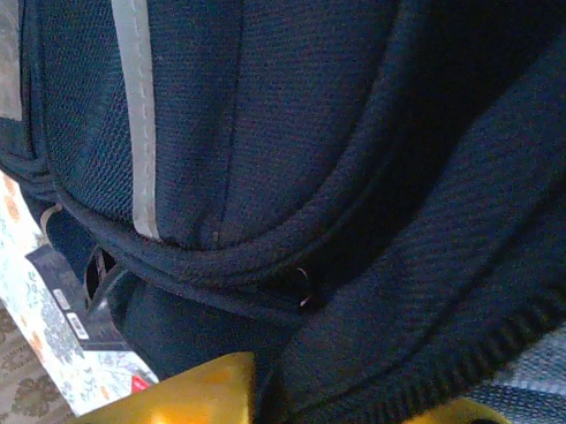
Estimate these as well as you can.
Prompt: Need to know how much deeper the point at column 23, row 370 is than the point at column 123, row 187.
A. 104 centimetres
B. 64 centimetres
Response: B

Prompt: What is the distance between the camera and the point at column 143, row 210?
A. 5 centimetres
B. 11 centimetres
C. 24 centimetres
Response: B

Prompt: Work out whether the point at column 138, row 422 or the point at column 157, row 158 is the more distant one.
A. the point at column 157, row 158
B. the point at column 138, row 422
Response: A

